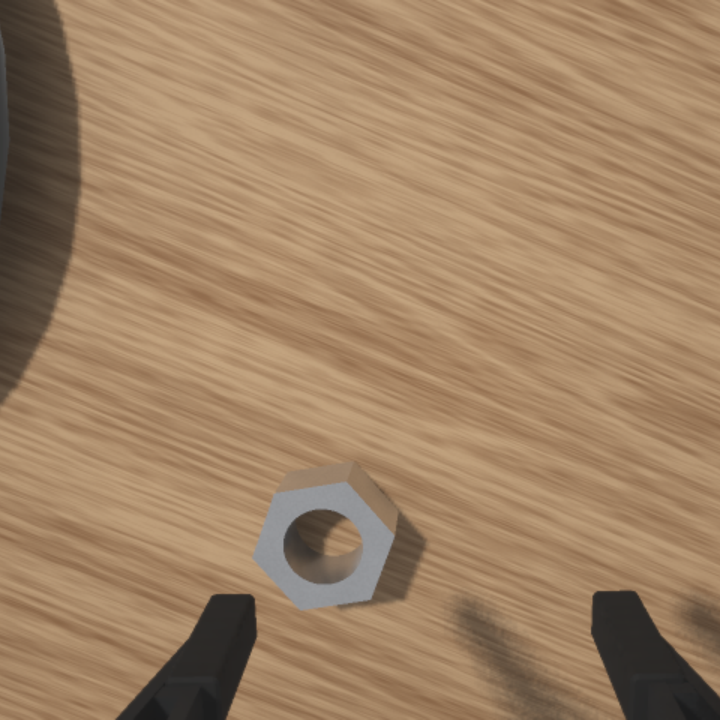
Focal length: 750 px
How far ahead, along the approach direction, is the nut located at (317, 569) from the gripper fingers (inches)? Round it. 3 inches
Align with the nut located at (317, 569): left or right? left
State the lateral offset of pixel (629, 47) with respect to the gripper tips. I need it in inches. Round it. right 2 inches
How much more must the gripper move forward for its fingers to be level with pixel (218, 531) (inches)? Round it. 3 inches
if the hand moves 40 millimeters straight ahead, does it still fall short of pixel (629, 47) yes
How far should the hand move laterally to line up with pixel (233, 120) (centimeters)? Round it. left 5 centimeters
